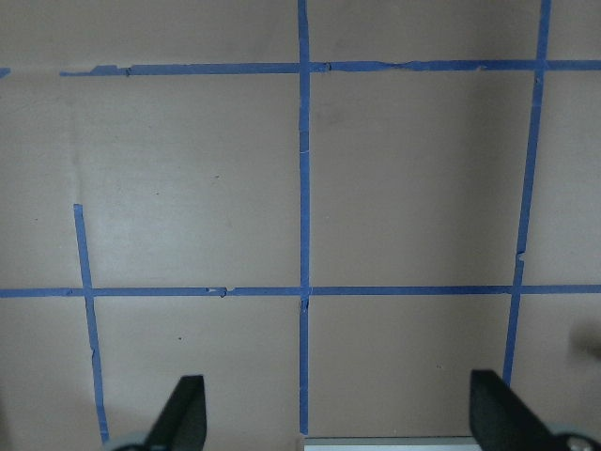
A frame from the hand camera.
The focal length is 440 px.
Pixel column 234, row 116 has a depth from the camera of 455 millimeters.
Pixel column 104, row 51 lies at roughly 442 millimeters from the camera.
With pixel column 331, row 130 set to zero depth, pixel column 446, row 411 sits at 74 millimeters.
